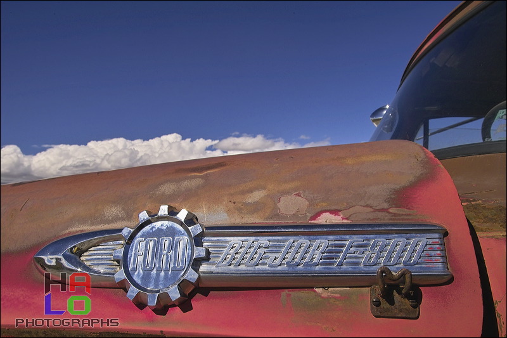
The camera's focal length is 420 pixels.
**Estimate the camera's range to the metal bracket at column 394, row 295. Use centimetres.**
Close to 43.8 cm.

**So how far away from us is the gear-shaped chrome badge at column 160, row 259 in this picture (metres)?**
That's 0.466 m.

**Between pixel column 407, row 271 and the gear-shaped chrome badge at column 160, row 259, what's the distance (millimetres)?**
It's about 263 mm.

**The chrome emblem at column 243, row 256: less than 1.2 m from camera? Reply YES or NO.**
YES

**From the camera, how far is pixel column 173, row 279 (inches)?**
Its depth is about 18.1 in.

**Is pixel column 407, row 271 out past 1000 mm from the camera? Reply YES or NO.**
NO

